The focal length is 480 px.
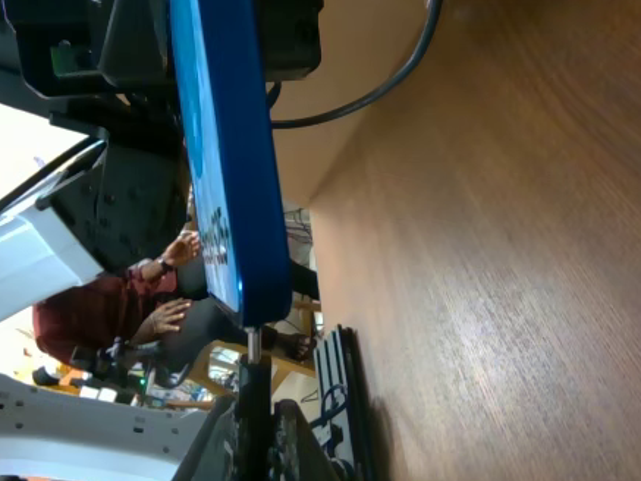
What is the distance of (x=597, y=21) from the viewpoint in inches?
16.79

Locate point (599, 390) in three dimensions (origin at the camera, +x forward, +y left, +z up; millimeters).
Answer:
(315, -172, -94)

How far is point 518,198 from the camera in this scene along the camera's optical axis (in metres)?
0.43

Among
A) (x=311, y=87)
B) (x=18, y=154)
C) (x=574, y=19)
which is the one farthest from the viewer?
(x=18, y=154)

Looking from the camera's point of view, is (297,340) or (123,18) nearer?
(123,18)

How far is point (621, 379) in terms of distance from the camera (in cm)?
30.6

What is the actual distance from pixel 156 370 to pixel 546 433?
1.53m

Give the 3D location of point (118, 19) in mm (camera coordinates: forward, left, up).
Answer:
(133, 59, 64)

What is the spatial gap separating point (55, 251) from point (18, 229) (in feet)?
0.07

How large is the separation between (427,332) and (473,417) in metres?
0.10

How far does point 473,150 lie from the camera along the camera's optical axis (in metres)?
0.51

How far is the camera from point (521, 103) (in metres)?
0.47

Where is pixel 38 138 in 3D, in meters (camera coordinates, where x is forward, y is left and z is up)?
(2.390, 1.501, 0.546)

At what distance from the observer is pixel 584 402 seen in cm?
32.0

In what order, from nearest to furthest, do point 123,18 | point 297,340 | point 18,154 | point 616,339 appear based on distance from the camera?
1. point 123,18
2. point 616,339
3. point 297,340
4. point 18,154

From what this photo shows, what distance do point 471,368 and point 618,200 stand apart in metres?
0.17

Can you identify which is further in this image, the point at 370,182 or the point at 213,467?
the point at 370,182

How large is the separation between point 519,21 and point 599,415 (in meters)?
0.40

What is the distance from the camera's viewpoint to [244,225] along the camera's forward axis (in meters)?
0.06

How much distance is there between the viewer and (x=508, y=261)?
1.374 ft

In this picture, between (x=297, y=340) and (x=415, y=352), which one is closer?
(x=415, y=352)

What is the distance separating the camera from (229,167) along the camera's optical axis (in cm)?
6.3

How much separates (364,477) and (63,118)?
40.3cm
